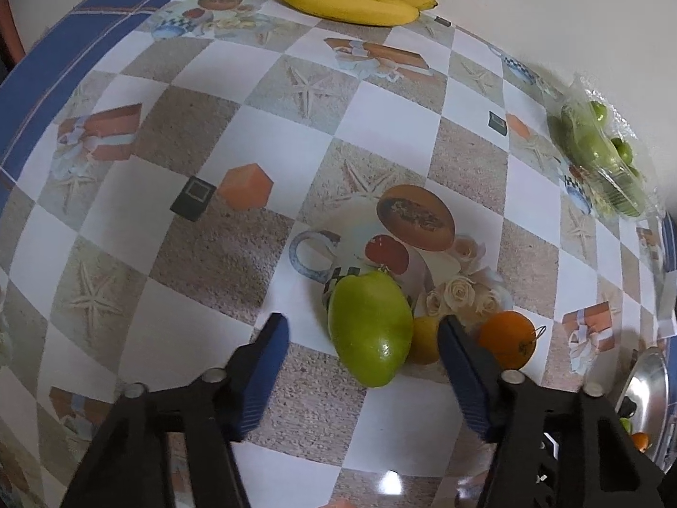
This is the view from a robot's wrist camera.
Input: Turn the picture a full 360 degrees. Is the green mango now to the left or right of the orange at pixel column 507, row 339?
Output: left
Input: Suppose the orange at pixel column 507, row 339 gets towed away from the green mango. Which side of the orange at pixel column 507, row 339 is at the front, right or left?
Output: right
